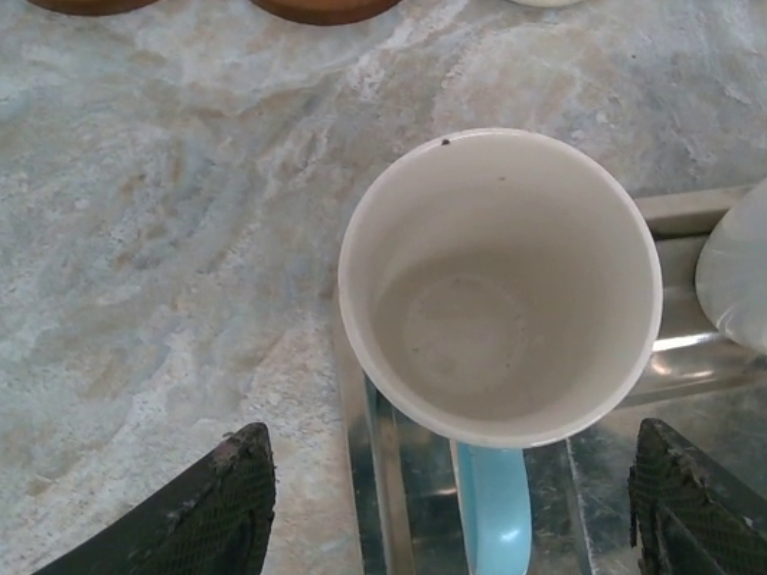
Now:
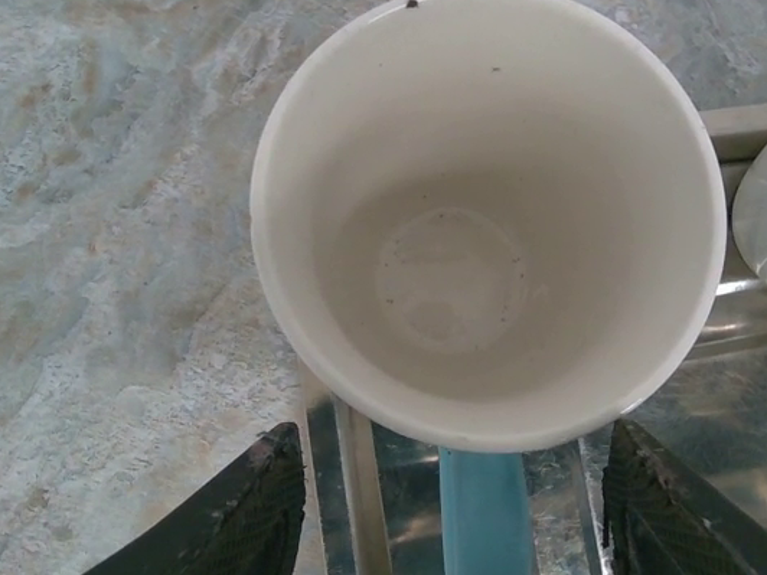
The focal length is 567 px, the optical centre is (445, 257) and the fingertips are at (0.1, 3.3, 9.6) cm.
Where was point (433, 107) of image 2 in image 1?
[456, 203]
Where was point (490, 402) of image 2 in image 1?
[497, 419]
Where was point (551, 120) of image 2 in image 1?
[542, 213]
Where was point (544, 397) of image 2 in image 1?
[535, 415]
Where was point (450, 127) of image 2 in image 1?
[468, 216]
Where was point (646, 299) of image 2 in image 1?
[609, 344]
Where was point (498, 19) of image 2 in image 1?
[501, 149]
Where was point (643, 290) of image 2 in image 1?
[607, 338]
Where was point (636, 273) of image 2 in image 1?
[603, 325]
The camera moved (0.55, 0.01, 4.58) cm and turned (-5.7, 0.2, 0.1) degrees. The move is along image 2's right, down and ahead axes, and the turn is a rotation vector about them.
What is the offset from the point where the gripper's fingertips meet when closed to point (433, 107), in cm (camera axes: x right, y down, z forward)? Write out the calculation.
In image 1: (456, 203)
Lens distortion: small
Corrected for the turn = (456, 203) rotated by (5.7, -0.2, -0.1) degrees = (454, 145)
Parallax in y = 145 - 107 = 38 px
Pixels from centre = 145 - 257 = -112 px
Depth = (focal length · move down - pixels from centre · move ahead) / parallax = (567 · 0.01 - (-112) · 4.58) / 38 = (5.67 - (-512.96)) / 38 = 518.63 / 38 = 13.6 cm
Right of the camera = (x - centre x) · depth / focal length = (433 - 445) · 13.6 / 567 = -0.3 cm
Down from the camera = (y - centre y) · depth / focal length = (107 - 257) · 13.6 / 567 = -3.6 cm
Offset = (right, down, depth) - fingertips = (-0.3, -3.6, 13.6) - (0.1, 3.3, 9.6) = (-0.4, -6.9, 4.0) cm
Between the fingers? no
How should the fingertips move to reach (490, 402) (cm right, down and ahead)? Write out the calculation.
In image 1: (497, 419)
Lens distortion: small
Corrected for the turn = (497, 419) rotated by (5.7, -0.2, -0.1) degrees = (494, 359)
Parallax in y = 359 - 402 = -43 px
Pixels from centre = 359 - 257 = 102 px
Depth = (focal length · move down - pixels from centre · move ahead) / parallax = (567 · 0.01 - 102 · 4.58) / (-43) = (5.67 - 467.16) / (-43) = -461.49 / (-43) = 10.7 cm
Right of the camera = (x - centre x) · depth / focal length = (490 - 445) · 10.7 / 567 = 0.8 cm
Down from the camera = (y - centre y) · depth / focal length = (402 - 257) · 10.7 / 567 = 2.7 cm
Offset = (right, down, depth) - fingertips = (0.8, 2.7, 10.7) - (0.1, 3.3, 9.6) = (0.7, -0.6, 1.1) cm
Between the fingers? maybe
